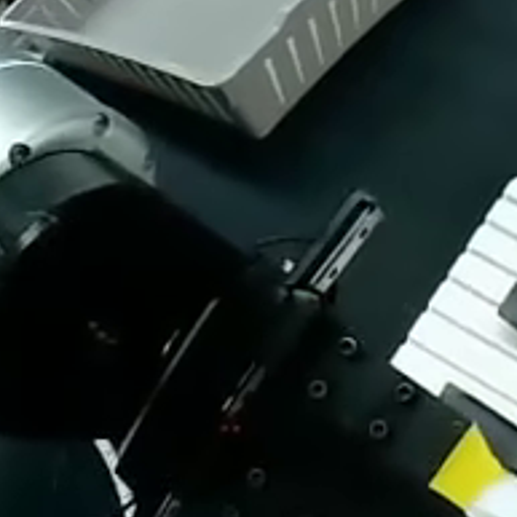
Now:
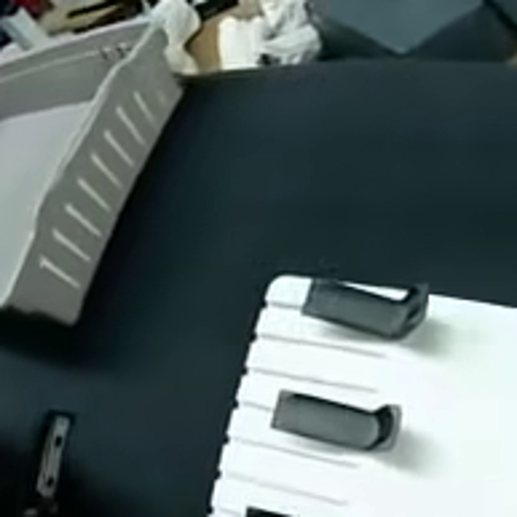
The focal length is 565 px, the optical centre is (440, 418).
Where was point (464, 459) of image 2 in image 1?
out of view
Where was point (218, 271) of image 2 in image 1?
[441, 149]
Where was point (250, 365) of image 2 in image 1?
[471, 248]
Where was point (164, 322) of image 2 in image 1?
[377, 173]
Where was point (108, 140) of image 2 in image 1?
out of view
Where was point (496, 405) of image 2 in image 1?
out of view
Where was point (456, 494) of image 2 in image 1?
out of view
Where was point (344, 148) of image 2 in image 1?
out of view
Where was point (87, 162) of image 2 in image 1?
out of view
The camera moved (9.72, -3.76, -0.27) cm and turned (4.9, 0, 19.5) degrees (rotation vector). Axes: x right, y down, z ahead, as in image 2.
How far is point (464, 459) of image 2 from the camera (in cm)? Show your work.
In image 1: out of view, so can't triangulate
Depth ≈ 28.1 cm
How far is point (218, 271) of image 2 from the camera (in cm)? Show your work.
In image 1: (441, 149)
Lens distortion: too large to triangulate
Depth ≈ 33.2 cm
